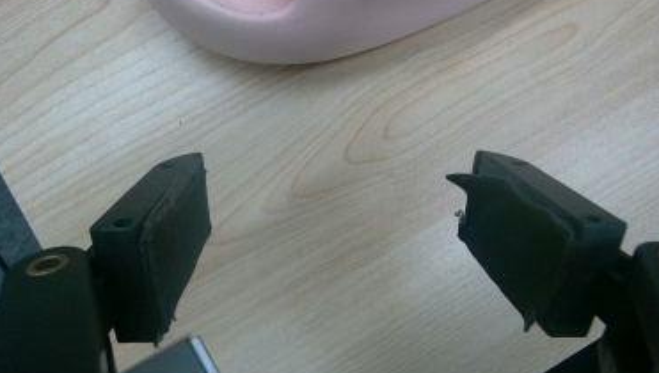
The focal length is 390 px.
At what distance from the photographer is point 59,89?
18.3 cm

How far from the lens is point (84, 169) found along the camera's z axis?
182 mm

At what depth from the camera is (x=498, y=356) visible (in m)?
0.179

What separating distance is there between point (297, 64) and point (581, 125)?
13.6 centimetres

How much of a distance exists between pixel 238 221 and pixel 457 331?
0.372ft

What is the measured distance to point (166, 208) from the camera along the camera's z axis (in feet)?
0.263

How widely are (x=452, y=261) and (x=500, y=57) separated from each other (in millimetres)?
99

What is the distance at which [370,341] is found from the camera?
0.179m

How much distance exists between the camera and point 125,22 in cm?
18.5

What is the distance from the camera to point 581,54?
186mm

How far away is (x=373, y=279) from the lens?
18.0cm

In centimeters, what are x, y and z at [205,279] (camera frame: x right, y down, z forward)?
(-5.9, 4.4, 18.0)

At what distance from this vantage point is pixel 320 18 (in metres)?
0.154

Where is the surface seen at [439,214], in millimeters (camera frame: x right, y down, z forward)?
(51, 13, 182)

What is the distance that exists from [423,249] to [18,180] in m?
0.199

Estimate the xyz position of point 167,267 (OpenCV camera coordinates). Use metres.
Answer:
(-0.034, 0.017, 0.079)

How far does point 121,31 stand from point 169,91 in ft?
0.130
